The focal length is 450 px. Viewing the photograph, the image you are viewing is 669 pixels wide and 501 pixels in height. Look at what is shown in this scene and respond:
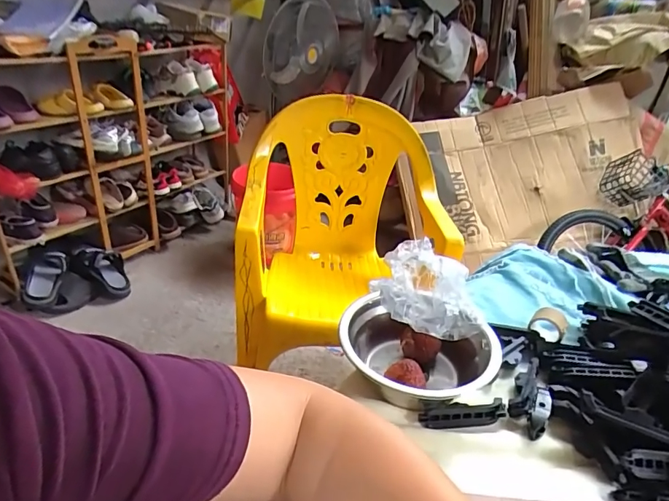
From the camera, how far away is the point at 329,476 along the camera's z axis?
25.8 centimetres

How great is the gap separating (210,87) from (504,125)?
1.478 metres

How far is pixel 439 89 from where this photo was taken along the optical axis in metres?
2.331

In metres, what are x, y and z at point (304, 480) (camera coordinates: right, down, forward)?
(-0.018, 0.137, 0.267)

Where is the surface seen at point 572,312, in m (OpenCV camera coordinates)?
(0.270, 0.071, 0.511)

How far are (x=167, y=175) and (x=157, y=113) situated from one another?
1.179 feet

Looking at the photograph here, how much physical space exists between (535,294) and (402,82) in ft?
6.763

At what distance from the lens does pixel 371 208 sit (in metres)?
1.457

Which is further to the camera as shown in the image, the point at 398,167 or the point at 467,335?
the point at 398,167

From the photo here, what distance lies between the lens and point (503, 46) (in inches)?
94.95

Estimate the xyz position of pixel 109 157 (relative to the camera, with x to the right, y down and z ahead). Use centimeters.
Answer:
(-88.4, -36.5, 176.6)

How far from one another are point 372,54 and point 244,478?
9.234 feet

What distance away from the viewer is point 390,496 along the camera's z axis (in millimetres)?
240

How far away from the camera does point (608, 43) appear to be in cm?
224.6

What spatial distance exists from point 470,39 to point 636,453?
2.335 metres

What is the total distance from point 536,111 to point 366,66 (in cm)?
108.1

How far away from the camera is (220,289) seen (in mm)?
2022

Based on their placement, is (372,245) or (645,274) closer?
(645,274)

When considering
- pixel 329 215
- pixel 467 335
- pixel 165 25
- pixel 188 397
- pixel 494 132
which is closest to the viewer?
pixel 188 397

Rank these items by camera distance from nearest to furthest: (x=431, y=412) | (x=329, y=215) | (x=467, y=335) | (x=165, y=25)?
1. (x=431, y=412)
2. (x=467, y=335)
3. (x=329, y=215)
4. (x=165, y=25)

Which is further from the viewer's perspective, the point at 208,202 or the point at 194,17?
the point at 208,202

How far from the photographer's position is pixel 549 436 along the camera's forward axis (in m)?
0.369

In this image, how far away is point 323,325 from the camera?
111.2 cm
